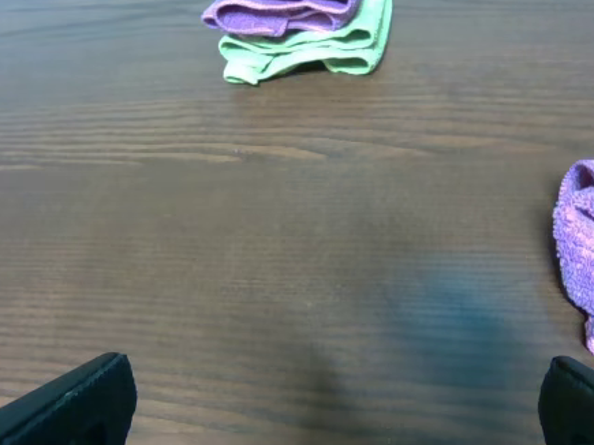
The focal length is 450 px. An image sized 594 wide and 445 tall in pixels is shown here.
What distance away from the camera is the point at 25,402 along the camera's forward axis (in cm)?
7.4

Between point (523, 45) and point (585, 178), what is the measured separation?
196mm

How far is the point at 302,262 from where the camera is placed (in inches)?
10.16

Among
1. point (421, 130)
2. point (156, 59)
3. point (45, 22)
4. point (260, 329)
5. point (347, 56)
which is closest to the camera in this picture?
point (260, 329)

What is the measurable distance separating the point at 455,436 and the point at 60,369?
7.82 inches

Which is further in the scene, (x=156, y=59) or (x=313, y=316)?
(x=156, y=59)

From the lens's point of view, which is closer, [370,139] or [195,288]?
[195,288]

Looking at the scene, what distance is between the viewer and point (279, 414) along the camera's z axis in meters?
0.207

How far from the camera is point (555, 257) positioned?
23.4cm

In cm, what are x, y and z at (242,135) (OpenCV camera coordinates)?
(-4.1, -6.6, 34.0)

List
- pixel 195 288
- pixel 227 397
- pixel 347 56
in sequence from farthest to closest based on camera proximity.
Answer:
pixel 347 56 > pixel 195 288 > pixel 227 397

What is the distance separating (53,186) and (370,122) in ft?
0.774

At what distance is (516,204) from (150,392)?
0.229 m

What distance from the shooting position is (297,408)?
20.7cm

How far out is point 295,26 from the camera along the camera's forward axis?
360 millimetres

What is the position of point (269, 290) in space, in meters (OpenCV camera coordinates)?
(-0.015, 0.038, 0.250)

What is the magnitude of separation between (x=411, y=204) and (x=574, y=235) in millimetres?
92

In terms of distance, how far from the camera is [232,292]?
0.829 feet

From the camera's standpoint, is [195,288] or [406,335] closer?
[406,335]

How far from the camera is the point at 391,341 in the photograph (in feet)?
0.720

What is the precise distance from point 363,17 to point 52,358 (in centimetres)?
32.3

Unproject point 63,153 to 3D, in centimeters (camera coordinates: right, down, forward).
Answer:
(-18.0, -5.4, 35.7)

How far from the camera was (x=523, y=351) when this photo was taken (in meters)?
0.205
